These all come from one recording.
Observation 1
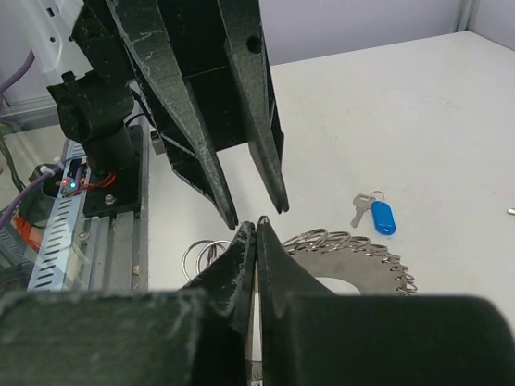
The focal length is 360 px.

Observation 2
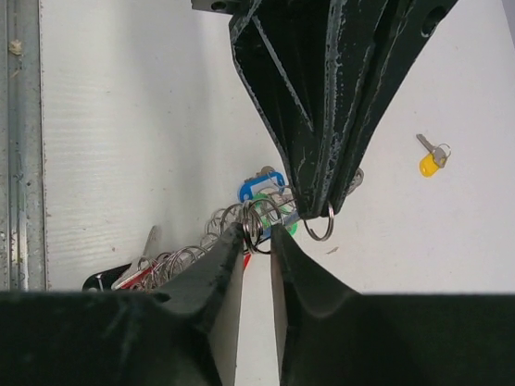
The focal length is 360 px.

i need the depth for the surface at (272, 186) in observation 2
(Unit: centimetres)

31.3

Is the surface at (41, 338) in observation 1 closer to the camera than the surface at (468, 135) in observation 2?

Yes

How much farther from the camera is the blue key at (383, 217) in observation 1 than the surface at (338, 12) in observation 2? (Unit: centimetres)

29.4

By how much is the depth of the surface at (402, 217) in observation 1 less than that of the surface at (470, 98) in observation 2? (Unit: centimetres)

11.0

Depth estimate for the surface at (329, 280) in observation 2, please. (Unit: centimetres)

8.8

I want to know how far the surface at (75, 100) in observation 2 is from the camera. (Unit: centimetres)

25.6

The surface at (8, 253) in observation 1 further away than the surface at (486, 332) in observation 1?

Yes

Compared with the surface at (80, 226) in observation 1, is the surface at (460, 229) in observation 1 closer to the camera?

Yes

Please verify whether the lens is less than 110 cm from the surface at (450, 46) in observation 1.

Yes

